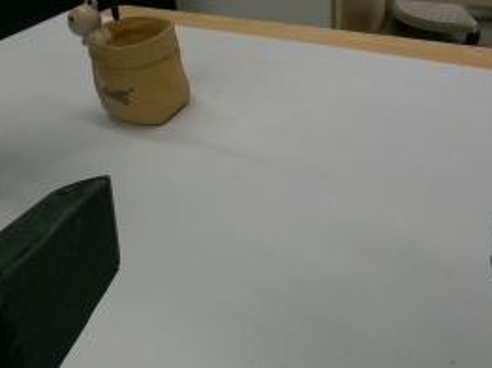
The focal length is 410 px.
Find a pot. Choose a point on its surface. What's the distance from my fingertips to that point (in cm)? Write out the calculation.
Where the fingertips would meet: pixel (299, 188), depth: about 11.2 cm
Pot: pixel (138, 72), depth: about 33.6 cm
Forward = object depth - fingertip depth = 33.6 - 11.2 = 22.4 cm
Right of the fingertips: about -11.5 cm
Down from the fingertips: about -8.3 cm
Total distance = sqrt(forward^2 + right^2 + down^2) = sqrt(22.4^2 + (-11.5)^2 + (-8.3)^2) = 26.5 cm
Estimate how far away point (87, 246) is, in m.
0.079
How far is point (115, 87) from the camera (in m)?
0.347
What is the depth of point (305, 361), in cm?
19.4
